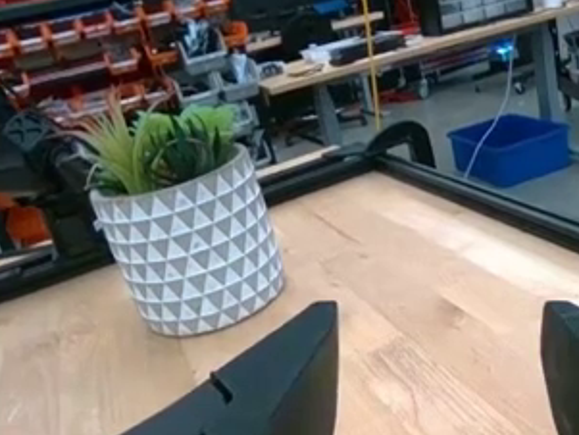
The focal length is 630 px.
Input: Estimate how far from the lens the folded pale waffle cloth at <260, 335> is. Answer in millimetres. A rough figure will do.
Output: I don't see any folded pale waffle cloth in this image.
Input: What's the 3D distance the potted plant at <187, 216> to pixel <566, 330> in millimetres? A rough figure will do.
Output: approx. 405 millimeters
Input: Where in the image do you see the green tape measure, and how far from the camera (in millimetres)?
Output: There isn't a green tape measure in this view.
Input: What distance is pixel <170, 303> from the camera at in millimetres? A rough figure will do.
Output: approx. 506 millimeters
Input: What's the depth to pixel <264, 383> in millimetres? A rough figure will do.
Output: approx. 74 millimeters
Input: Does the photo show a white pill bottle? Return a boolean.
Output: false
